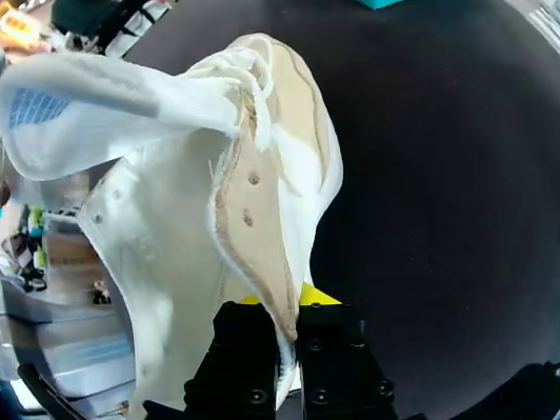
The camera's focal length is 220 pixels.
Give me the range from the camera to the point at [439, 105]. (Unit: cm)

15.2 centimeters

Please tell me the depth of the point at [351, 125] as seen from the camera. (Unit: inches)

7.3 inches

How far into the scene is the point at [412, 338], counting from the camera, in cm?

14.5 centimeters

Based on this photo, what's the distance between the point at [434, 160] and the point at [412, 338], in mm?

157 millimeters

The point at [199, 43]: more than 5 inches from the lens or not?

Yep

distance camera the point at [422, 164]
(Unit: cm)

15.7 centimeters

